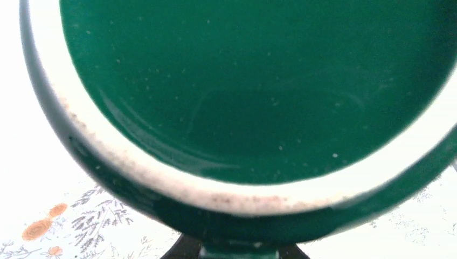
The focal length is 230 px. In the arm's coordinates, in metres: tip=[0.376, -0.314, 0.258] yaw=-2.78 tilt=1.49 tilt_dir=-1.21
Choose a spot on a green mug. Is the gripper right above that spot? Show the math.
Green mug: at (194, 136)
Where the gripper would land: (233, 213)
Offset right in the image ≈ -0.008 m
Offset up in the image ≈ -0.017 m (measured parallel to the ground, though from here the point appears above the landing spot)
Image right, in the arm's axes = (cos(yaw), sin(yaw)) = (cos(-2.78), sin(-2.78)) = (-0.935, -0.354)
Image up, in the arm's axes = (-sin(yaw), cos(yaw)) = (0.354, -0.935)
Move = offset right * image right + offset up * image up = -0.008 * (-0.935, -0.354) + (-0.017) * (0.354, -0.935) = (0.001, 0.019) m
New position = tip + move = (0.376, -0.314) + (0.001, 0.019) = (0.377, -0.295) m
Distance to move = sqrt(0.001^2 + 0.019^2) = 0.019 m
Lined up (within 0.02 m)? 0.019 < 0.02, so yes
